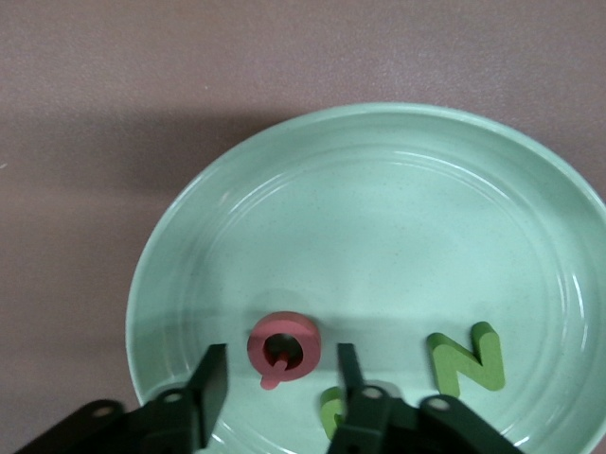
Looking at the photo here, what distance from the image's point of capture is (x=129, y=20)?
0.138 metres

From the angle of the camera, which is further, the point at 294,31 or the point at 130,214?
the point at 130,214

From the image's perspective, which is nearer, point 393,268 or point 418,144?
point 418,144

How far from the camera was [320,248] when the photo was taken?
6.07 inches

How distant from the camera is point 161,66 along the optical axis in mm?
142

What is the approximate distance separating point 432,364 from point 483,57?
13.0 cm

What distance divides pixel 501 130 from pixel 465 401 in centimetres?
12.7

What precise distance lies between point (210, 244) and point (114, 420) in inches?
2.73

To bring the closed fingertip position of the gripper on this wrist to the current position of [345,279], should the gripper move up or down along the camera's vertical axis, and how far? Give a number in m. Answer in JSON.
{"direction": "up", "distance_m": 0.038}

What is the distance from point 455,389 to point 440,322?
0.103 feet

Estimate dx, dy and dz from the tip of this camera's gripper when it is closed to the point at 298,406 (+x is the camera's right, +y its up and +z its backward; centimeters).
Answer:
(0.8, -2.7, -1.3)

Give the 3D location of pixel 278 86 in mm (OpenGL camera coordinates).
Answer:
(-10, 55, -142)

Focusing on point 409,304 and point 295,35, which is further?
point 409,304

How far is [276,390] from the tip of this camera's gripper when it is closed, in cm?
2.1

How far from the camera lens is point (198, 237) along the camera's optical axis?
144mm

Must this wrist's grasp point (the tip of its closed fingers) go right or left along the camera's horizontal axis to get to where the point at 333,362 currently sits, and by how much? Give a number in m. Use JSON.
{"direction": "right", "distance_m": 0.024}

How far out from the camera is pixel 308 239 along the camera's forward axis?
15.3 cm

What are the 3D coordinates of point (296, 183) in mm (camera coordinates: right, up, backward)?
(-3, 18, -146)

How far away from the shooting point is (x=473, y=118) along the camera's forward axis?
115 millimetres

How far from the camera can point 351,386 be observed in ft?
0.398

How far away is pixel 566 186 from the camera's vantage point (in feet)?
0.403

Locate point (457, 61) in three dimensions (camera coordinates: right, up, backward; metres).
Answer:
(0.057, 0.063, -0.137)

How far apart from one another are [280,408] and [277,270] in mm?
72

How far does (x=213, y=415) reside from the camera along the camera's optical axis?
13.5 centimetres

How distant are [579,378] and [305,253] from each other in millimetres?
127
